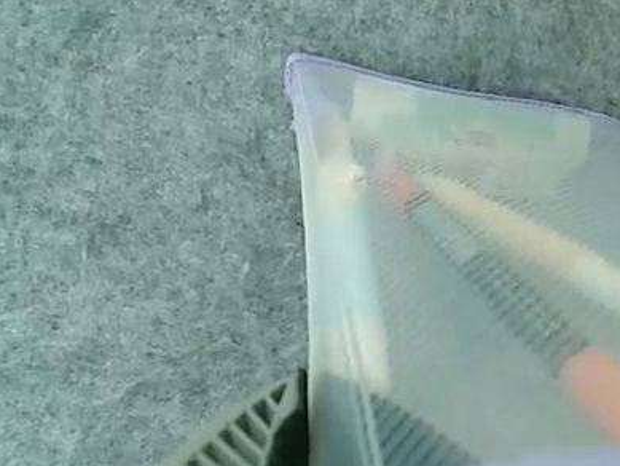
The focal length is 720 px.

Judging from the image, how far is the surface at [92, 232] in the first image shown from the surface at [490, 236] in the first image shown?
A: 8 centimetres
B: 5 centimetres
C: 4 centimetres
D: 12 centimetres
D
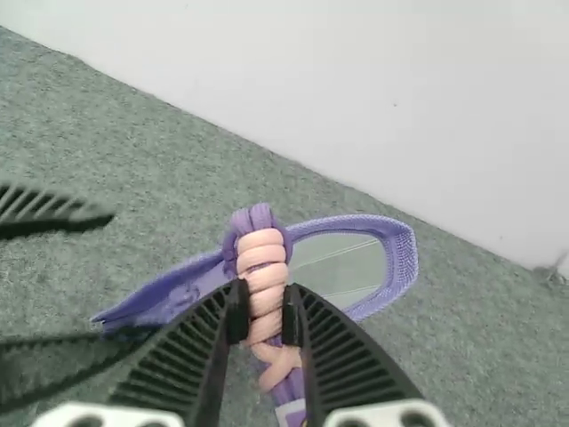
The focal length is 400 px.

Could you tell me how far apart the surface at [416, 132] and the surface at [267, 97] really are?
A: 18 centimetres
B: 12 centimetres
A
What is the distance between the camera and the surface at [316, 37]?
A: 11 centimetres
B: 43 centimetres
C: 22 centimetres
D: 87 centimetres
B
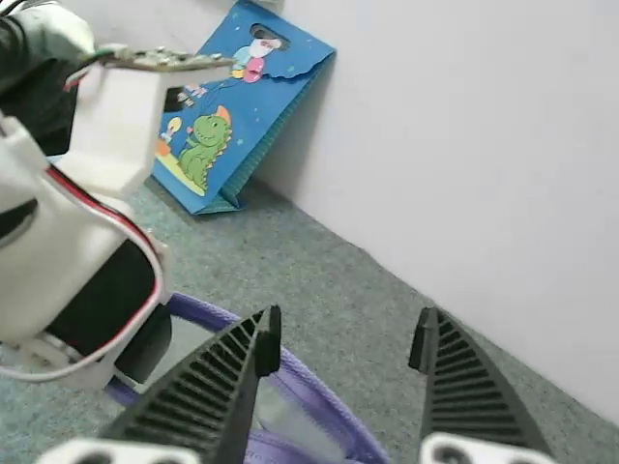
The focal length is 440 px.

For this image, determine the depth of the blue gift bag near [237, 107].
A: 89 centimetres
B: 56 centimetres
B
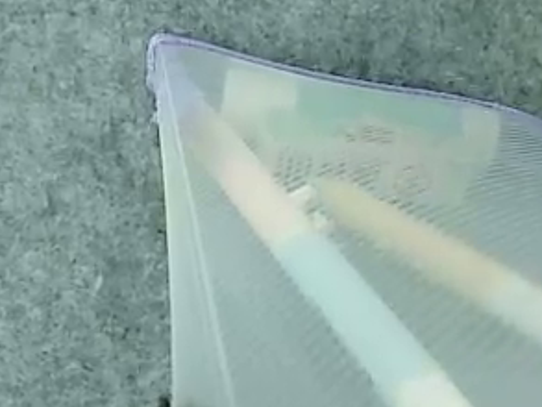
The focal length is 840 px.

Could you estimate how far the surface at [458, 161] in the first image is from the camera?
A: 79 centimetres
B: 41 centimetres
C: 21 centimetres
C
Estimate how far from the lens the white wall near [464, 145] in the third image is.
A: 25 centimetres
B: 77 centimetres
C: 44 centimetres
C
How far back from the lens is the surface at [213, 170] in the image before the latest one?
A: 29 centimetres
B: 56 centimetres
B
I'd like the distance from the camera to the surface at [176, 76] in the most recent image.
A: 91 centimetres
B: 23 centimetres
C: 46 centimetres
B
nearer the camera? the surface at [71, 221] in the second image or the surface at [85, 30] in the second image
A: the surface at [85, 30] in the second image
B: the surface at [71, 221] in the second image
B
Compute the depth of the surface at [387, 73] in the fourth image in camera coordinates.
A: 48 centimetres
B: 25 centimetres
B
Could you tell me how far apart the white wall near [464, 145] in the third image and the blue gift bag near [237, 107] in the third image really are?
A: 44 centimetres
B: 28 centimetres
B
